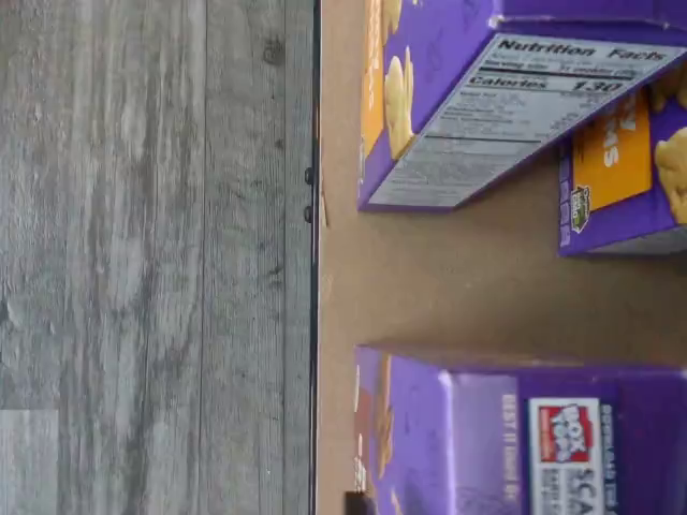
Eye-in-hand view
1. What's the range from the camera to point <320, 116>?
32.6 centimetres
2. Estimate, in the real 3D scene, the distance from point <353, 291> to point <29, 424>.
19.6 centimetres
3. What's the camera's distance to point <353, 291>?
31.8 centimetres
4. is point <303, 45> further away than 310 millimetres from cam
yes
